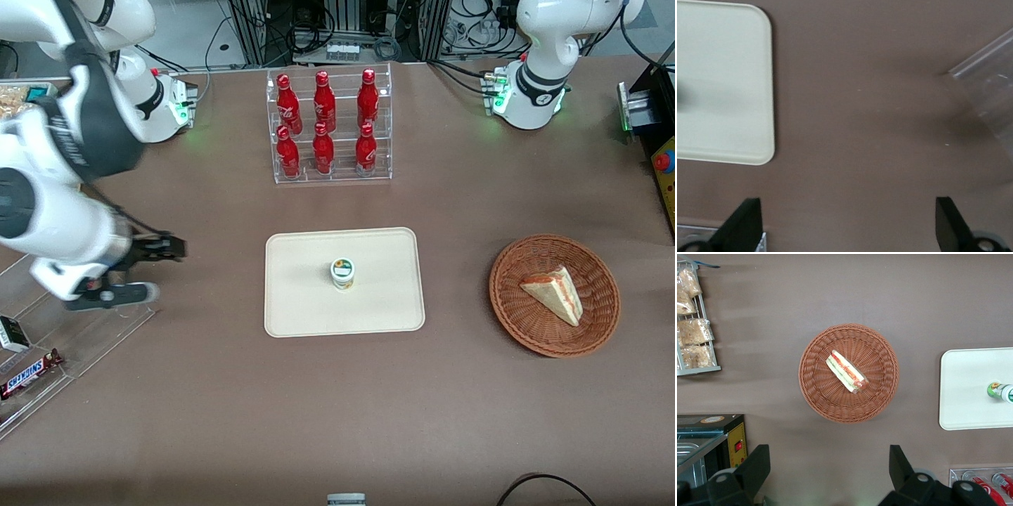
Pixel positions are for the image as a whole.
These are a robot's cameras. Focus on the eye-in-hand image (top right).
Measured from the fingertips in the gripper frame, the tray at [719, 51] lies 223mm left, 85mm up and 316mm forward.
